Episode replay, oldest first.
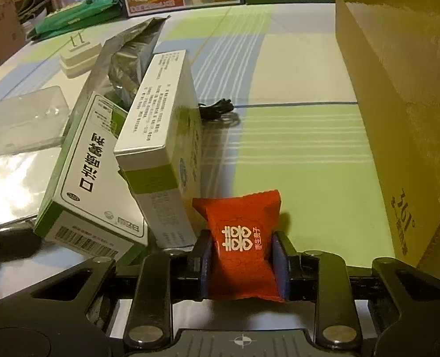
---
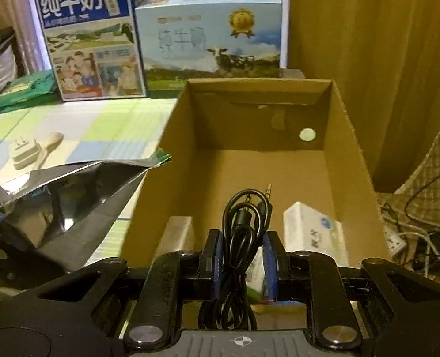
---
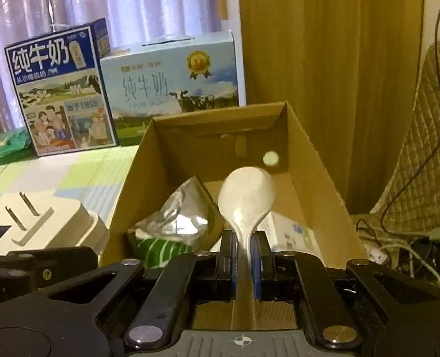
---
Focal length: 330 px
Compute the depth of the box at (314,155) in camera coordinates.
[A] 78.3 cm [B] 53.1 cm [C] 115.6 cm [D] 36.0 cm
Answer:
D
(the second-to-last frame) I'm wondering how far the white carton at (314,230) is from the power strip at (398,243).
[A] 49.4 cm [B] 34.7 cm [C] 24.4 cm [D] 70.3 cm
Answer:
A
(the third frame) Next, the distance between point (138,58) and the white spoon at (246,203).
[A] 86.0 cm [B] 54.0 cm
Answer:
B
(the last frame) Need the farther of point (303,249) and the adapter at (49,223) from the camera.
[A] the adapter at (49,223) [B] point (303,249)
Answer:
B
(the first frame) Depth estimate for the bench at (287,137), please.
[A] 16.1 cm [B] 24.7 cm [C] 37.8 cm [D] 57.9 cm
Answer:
B
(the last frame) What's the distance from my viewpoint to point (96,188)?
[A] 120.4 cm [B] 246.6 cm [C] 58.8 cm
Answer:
C
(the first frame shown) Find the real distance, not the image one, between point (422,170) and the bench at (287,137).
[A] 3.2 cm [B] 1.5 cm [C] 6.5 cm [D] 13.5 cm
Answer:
D
